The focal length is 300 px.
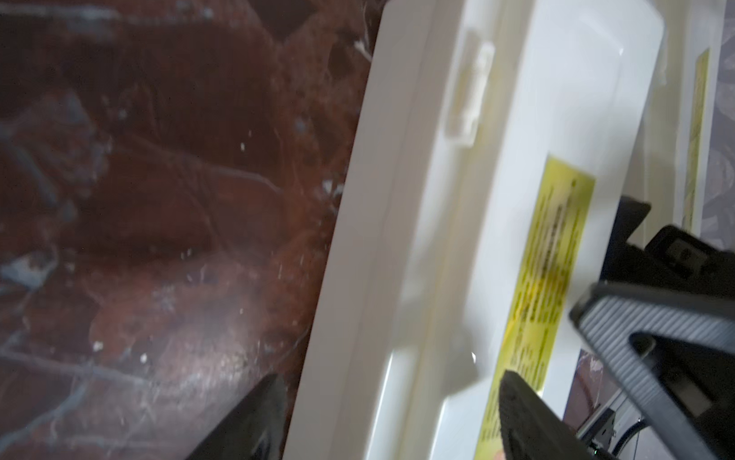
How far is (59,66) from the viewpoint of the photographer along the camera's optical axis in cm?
10.1

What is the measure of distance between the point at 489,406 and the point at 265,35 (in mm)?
162

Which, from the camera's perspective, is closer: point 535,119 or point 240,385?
point 535,119

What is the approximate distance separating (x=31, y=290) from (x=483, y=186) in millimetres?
151

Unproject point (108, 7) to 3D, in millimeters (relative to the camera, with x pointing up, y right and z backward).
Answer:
(69, -85, -104)

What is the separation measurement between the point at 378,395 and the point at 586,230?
97 mm

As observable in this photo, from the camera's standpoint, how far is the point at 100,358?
12.3 cm

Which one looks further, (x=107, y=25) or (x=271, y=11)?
(x=271, y=11)

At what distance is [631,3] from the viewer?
0.101m

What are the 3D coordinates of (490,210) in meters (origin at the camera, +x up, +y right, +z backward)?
(0.006, 0.038, -0.089)

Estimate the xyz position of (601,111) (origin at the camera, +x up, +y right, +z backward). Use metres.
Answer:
(0.041, 0.087, -0.104)

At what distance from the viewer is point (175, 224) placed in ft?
0.414

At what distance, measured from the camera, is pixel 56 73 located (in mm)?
101

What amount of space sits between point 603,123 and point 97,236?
18.7 centimetres

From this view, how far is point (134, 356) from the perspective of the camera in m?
0.128

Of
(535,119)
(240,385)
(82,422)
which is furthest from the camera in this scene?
(240,385)

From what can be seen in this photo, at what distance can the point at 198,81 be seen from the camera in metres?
0.121

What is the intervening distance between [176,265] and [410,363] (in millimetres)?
99

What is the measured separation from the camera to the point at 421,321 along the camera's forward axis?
0.322ft

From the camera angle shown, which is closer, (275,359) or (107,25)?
(107,25)

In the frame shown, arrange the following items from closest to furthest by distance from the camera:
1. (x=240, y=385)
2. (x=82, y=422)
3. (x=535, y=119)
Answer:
(x=535, y=119) → (x=82, y=422) → (x=240, y=385)

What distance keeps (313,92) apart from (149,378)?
0.436ft

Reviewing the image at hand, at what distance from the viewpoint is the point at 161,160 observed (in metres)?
0.120
